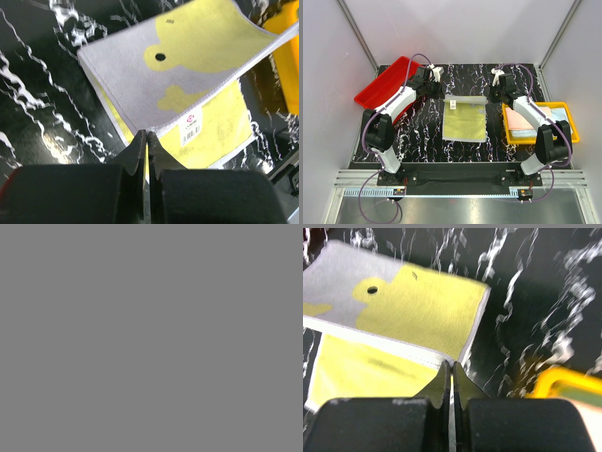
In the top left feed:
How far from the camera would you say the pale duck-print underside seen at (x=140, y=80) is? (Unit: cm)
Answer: The pale duck-print underside seen at (x=140, y=80) has a depth from the camera of 22.9cm.
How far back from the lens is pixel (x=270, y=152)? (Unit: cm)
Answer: Relative to the camera, pixel (x=270, y=152) sits at a depth of 41.7cm.
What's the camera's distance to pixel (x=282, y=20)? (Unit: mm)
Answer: In this image, the depth of pixel (x=282, y=20) is roughly 323mm.
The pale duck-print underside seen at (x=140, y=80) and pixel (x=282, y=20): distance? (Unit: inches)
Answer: Going straight from the pale duck-print underside seen at (x=140, y=80) to pixel (x=282, y=20) covers 11.6in.
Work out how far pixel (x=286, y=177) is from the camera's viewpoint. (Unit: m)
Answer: The z-distance from the camera to pixel (x=286, y=177) is 0.450m.
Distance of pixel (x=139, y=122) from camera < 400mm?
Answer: yes
